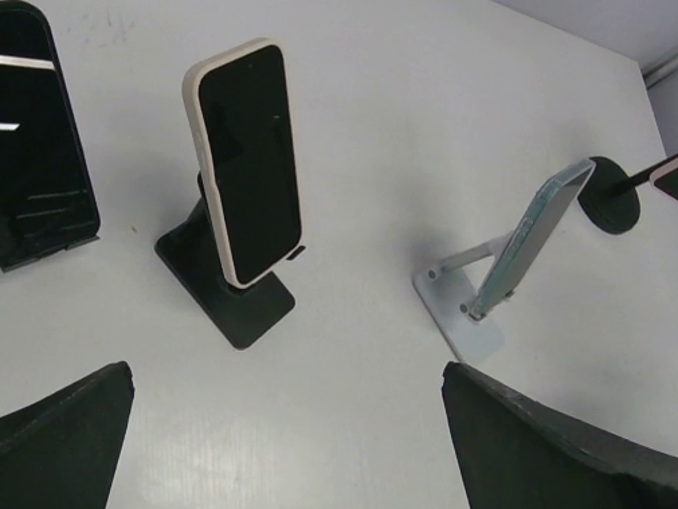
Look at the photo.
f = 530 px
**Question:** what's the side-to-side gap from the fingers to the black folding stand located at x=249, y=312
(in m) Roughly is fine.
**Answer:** Roughly 0.03 metres left.

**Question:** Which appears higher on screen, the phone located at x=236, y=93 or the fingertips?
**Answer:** The phone located at x=236, y=93 is higher in the photo.

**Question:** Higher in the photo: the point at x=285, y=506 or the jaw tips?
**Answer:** In the photo, the jaw tips appear higher than the point at x=285, y=506.

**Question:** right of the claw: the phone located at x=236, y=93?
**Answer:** no

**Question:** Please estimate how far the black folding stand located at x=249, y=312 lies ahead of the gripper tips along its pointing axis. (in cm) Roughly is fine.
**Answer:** 20 centimetres ahead.

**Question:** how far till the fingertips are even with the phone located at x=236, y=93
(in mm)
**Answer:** 201 millimetres.

